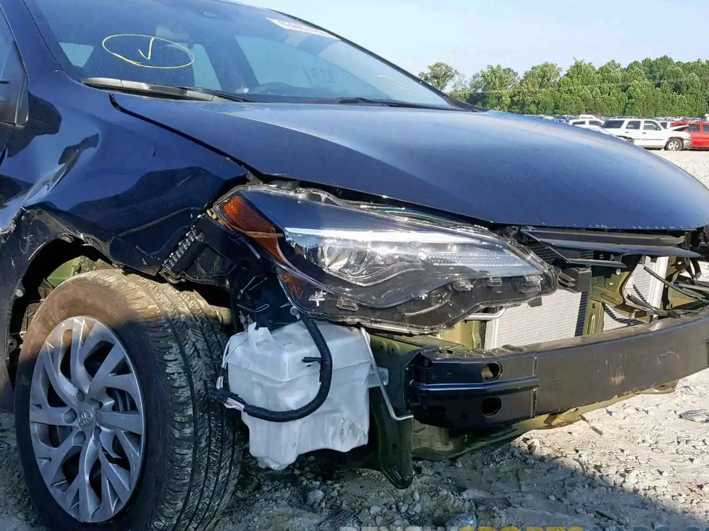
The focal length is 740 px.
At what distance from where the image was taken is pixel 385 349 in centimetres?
170

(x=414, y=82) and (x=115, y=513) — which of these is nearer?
(x=115, y=513)

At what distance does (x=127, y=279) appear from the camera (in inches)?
76.5

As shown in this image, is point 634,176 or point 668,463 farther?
point 668,463

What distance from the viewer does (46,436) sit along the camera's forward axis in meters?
2.17

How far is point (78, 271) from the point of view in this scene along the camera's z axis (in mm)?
2208

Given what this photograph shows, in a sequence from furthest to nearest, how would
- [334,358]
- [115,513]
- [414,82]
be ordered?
1. [414,82]
2. [115,513]
3. [334,358]

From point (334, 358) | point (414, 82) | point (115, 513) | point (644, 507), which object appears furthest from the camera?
point (414, 82)

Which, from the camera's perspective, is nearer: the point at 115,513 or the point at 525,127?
the point at 115,513

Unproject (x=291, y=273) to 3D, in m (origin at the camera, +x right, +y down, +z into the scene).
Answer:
(-0.14, 0.02, 1.61)

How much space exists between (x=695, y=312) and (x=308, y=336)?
1.29m

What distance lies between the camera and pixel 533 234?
1817 millimetres

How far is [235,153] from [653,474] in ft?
6.22

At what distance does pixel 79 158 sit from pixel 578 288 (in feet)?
4.48

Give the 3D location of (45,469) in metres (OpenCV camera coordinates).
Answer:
(-0.90, 0.59, 2.15)

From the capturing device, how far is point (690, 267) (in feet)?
8.26

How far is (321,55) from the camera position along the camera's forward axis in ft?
10.4

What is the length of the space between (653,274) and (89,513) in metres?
1.78

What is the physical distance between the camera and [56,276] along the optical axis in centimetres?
226

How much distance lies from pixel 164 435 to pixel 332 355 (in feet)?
1.64

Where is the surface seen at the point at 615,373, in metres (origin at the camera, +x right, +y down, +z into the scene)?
(0.66, 0.27, 1.87)

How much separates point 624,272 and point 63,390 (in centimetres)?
166

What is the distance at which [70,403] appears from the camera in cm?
205
